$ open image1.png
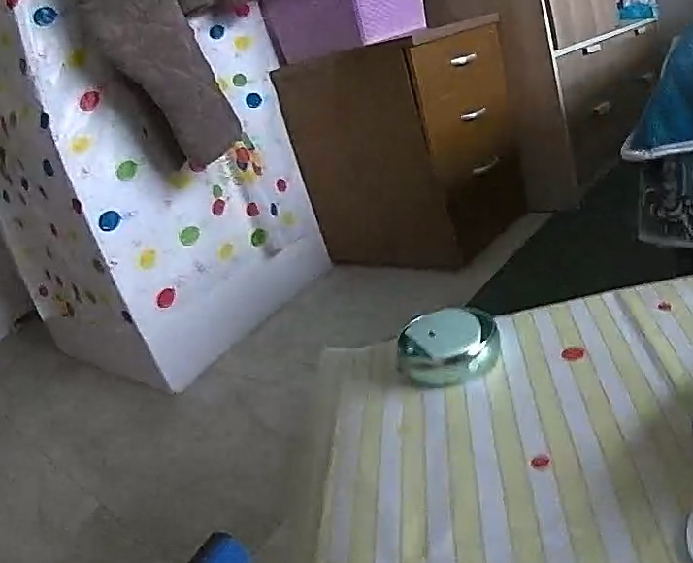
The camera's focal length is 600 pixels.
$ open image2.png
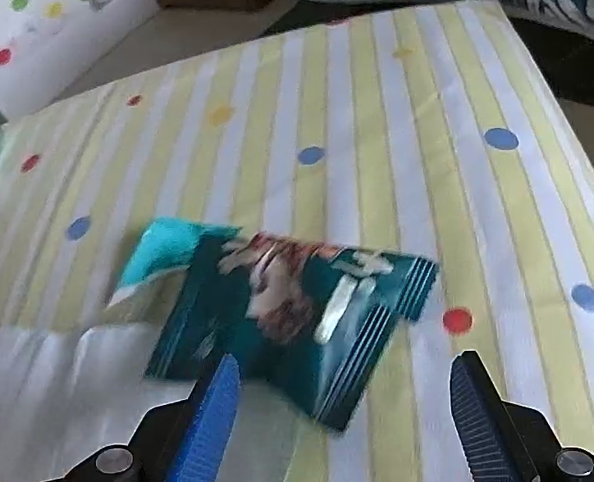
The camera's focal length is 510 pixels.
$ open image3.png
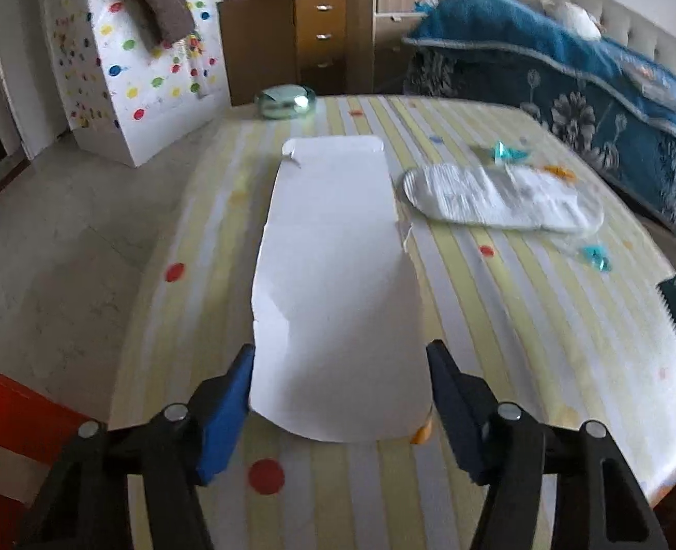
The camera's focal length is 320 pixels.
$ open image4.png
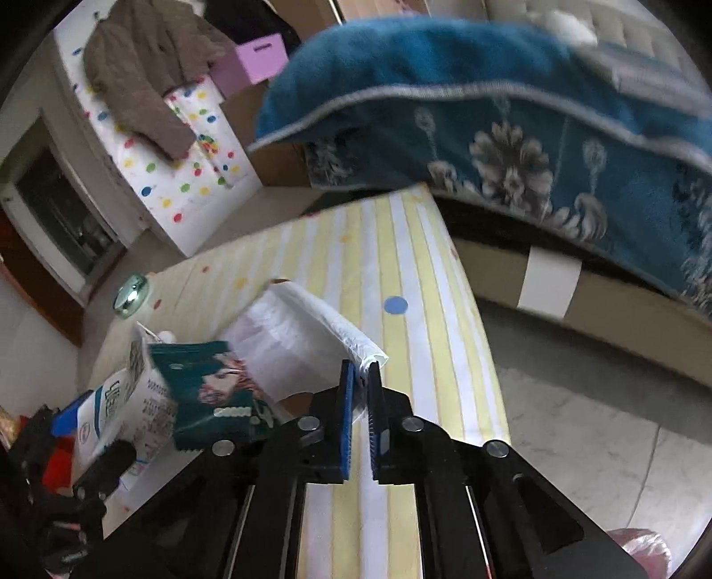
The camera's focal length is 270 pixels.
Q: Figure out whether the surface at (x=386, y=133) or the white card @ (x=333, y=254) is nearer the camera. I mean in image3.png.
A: The white card @ (x=333, y=254)
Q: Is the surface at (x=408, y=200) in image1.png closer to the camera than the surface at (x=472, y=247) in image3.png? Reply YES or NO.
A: NO
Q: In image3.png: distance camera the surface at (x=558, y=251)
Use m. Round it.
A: Approx. 0.2 m
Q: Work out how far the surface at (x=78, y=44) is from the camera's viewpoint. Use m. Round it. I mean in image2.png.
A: Approx. 1.3 m
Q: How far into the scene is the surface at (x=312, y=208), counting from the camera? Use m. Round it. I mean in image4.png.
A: Approx. 1.1 m
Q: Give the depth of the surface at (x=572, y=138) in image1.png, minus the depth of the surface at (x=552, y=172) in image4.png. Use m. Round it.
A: 1.3 m
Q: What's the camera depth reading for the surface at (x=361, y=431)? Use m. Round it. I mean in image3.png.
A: Approx. 0.1 m
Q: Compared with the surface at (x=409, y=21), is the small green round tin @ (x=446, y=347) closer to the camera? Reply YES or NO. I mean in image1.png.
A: YES
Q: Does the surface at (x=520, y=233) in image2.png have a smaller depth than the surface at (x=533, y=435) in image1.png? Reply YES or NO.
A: YES
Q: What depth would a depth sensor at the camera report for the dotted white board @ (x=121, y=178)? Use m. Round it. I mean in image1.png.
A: Approx. 1.3 m
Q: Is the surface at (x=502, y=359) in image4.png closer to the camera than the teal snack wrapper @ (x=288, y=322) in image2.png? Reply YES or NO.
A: NO
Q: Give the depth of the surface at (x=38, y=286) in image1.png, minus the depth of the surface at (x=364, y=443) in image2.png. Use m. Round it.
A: 1.6 m
